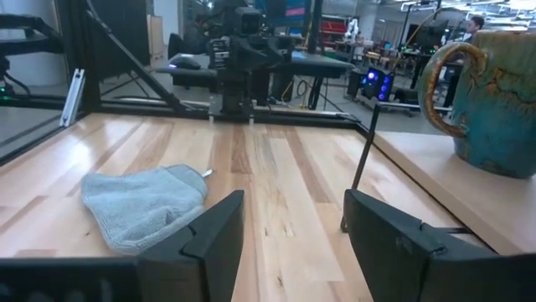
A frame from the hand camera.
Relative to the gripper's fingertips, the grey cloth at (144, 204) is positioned 171 mm to the left, 129 mm down and 209 mm forward.
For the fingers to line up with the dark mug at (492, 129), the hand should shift 172 mm to the right.
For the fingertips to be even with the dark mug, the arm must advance 118 mm.
